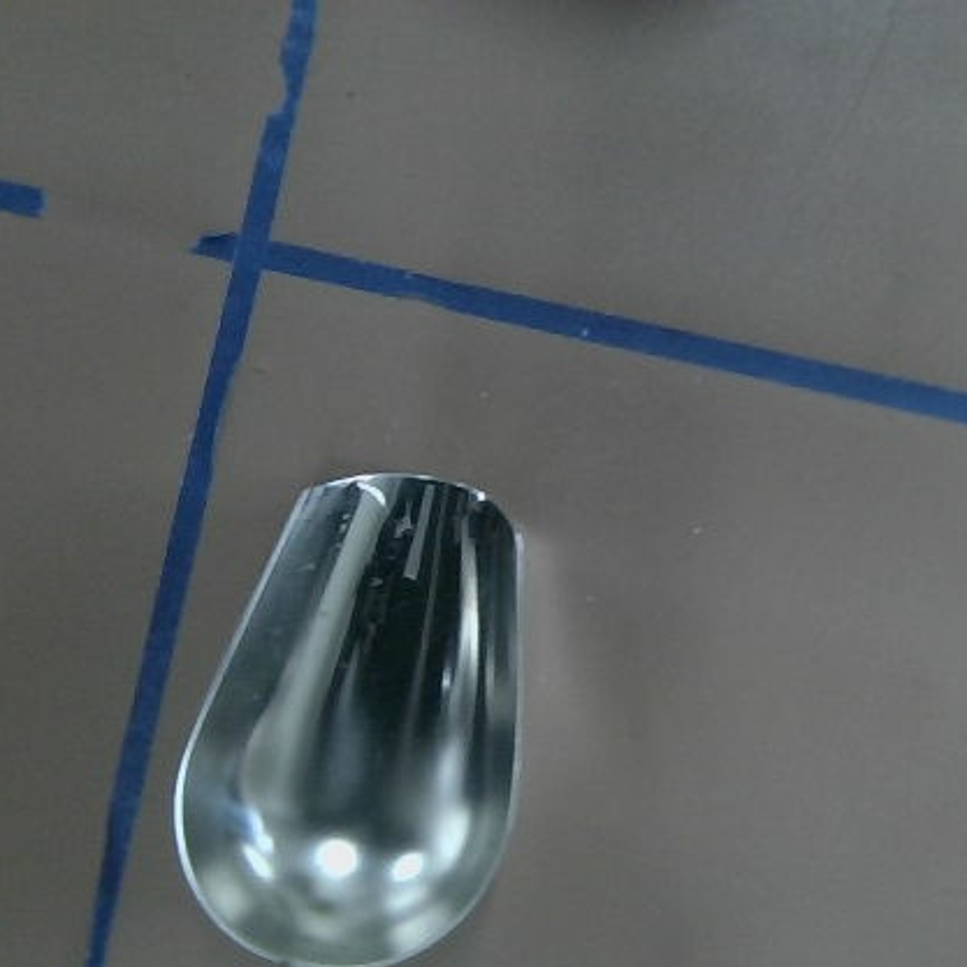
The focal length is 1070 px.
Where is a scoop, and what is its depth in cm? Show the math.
Position in the image: (351, 759)
Opposite edges: (177, 788), (511, 798)
Size in pixels = sqrt((511 - 177)^2 + (798 - 788)^2) = 334 px
Physical size: about 10.2 cm
Distance from the camera = focal length * physical size / size in pixels = 1070 * 10.2 / 334 = 32.7 cm
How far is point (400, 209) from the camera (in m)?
0.351
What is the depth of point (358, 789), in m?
0.318
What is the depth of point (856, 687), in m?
0.347
